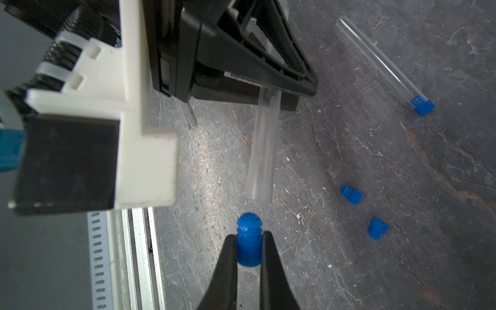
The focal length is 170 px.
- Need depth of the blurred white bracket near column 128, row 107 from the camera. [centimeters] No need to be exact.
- 6 centimeters
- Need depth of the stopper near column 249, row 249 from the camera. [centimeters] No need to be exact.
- 9 centimeters
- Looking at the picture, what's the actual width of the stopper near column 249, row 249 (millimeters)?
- 14 millimeters
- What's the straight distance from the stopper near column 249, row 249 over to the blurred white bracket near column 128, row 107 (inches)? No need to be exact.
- 3 inches
